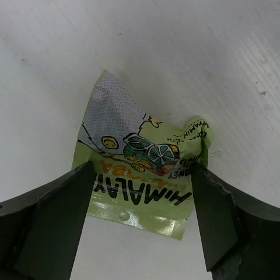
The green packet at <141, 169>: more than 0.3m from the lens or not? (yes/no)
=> No
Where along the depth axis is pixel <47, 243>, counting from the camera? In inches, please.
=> 3.3in
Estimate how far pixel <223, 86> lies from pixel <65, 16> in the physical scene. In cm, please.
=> 10.3cm
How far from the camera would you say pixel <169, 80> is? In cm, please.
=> 13.4cm
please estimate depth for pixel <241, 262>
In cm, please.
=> 6.7cm
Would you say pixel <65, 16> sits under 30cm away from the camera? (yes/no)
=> Yes
